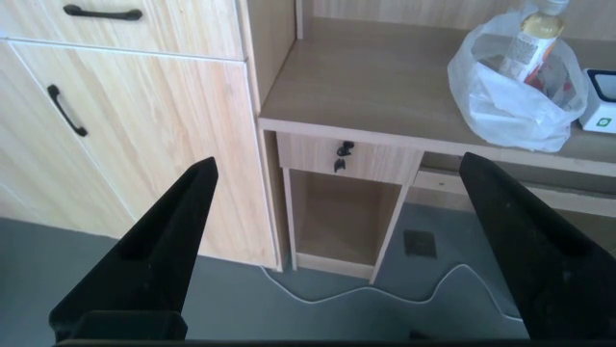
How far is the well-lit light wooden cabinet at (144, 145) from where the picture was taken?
681 mm.
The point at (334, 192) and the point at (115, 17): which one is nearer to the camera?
The point at (115, 17).
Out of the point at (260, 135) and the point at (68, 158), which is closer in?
The point at (260, 135).
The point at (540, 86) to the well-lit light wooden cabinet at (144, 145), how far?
836 mm.
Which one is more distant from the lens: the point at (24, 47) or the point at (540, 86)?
The point at (540, 86).
